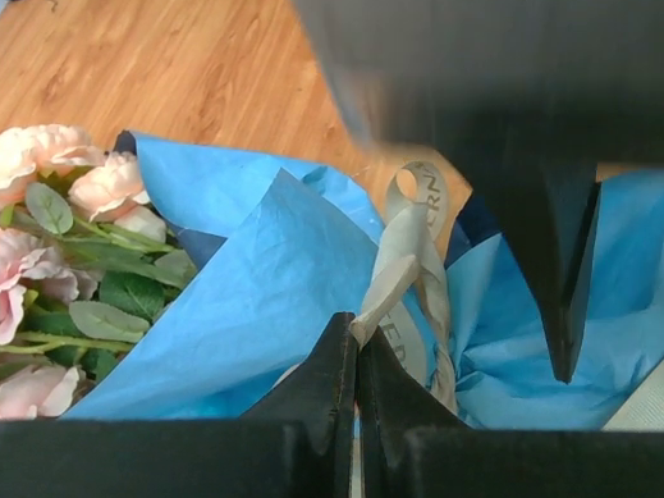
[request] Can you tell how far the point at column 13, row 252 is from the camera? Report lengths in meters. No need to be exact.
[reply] About 0.29 meters from the camera.
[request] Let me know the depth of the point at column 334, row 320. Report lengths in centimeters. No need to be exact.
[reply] The point at column 334, row 320 sits about 14 centimeters away.
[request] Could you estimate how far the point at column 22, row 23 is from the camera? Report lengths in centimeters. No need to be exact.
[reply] Approximately 59 centimeters.
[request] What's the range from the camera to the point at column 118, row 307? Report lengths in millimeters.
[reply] About 286 millimeters from the camera.
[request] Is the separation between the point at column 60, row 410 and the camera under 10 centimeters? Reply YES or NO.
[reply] NO
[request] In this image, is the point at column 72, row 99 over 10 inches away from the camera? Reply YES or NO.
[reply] YES
